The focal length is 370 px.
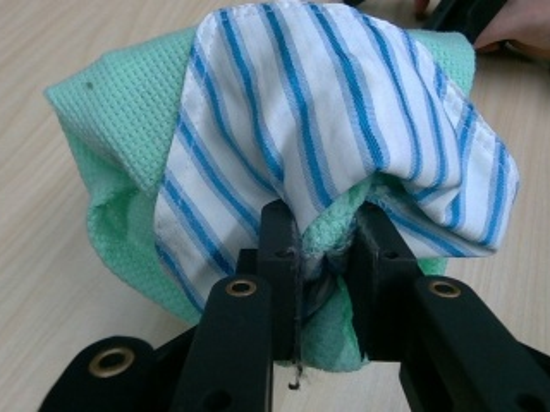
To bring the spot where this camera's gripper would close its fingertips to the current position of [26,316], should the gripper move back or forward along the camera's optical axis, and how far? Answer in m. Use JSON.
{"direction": "forward", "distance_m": 0.078}

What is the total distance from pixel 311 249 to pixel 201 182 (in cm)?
3.6

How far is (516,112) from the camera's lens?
311 millimetres

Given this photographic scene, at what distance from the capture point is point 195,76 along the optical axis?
10.5 centimetres

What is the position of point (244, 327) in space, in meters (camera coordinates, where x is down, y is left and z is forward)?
(0.020, 0.005, 0.061)

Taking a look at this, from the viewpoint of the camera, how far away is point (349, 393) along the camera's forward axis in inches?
7.75

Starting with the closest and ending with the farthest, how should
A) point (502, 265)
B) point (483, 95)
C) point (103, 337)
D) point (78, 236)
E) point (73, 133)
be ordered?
point (73, 133), point (103, 337), point (78, 236), point (502, 265), point (483, 95)

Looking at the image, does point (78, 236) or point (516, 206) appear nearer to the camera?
point (78, 236)

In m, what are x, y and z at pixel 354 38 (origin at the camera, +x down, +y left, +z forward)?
(-0.042, -0.020, 0.093)

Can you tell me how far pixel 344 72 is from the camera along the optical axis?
3.42 inches

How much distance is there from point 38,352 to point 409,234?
185mm

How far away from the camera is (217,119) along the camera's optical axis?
4.10 inches

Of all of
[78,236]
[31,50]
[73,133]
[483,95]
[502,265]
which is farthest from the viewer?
[483,95]

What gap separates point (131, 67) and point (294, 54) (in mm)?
52

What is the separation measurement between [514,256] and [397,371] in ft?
0.394

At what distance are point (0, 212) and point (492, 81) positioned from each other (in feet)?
1.252

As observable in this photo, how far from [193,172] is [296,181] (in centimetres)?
3.1

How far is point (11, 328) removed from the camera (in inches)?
7.40

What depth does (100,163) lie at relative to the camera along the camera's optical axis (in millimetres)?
126

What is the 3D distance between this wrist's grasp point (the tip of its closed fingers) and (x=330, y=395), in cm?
12.5

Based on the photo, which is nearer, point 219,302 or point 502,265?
point 219,302

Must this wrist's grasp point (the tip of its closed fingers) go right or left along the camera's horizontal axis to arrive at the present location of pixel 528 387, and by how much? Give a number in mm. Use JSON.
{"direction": "right", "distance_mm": 20}

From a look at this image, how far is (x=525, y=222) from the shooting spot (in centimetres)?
26.2

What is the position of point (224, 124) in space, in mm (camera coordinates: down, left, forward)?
(-22, 14, 103)

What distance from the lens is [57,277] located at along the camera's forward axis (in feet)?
0.662

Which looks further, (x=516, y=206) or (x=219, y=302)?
(x=516, y=206)

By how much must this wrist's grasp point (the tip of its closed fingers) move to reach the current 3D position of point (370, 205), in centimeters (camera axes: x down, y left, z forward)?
(-0.8, -1.2, -1.3)
